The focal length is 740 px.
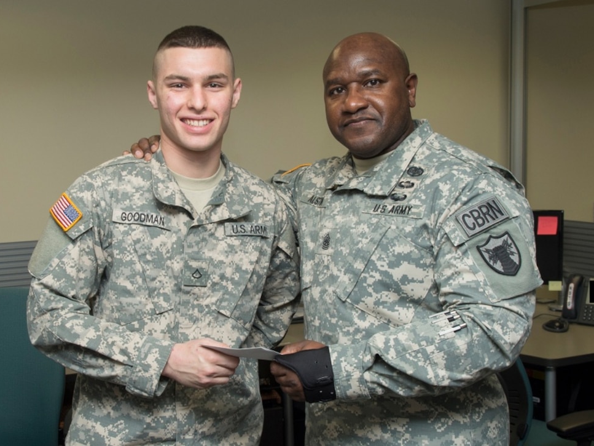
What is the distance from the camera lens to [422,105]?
181 inches

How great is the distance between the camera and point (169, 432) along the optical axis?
1.70m

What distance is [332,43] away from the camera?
13.9ft

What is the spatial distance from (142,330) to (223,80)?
2.02 ft

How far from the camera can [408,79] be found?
1820 mm

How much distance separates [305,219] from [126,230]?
1.51 feet

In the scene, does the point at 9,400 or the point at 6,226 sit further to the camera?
the point at 6,226

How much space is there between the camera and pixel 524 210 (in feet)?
5.16

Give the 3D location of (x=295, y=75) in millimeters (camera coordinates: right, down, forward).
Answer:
(-10, -830, 4164)

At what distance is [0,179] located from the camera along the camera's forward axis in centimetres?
355

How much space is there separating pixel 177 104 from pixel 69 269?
45cm

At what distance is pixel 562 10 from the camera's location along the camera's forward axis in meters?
4.82

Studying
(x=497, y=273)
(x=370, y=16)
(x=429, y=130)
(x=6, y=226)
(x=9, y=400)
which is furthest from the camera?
(x=370, y=16)

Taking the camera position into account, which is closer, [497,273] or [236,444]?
[497,273]

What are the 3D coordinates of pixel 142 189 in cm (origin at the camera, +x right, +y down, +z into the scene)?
(-37, -8, 175)

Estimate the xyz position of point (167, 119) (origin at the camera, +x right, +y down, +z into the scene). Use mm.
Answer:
(-306, -245, 1743)

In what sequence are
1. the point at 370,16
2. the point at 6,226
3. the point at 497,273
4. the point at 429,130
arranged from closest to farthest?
the point at 497,273, the point at 429,130, the point at 6,226, the point at 370,16

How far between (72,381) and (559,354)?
6.32 ft

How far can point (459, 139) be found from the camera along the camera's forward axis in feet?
15.4

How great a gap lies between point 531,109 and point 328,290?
3528 millimetres

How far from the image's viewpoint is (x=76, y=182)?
1.70 meters

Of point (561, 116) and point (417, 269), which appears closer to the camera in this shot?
point (417, 269)

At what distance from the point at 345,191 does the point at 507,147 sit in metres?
3.30
